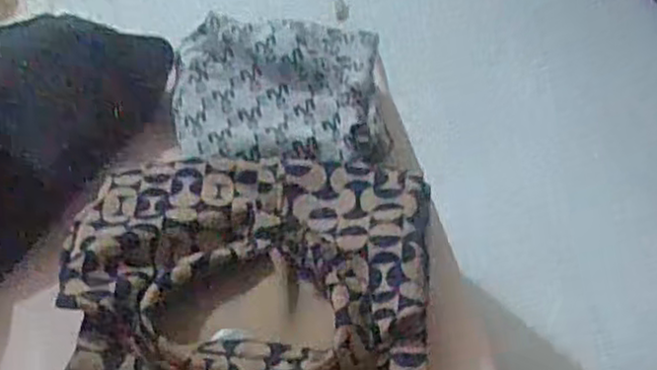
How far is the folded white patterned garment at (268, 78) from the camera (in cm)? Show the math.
Edges: (173, 84), (377, 91)
Real size ≈ 23.4 cm
Apparent size = sqrt((377 - 173)^2 + (91 - 84)^2) = 204 px
Focal length ≈ 730 px
Depth = focal length * real size / apparent size = 730 * 23.4 / 204 = 83.7 cm
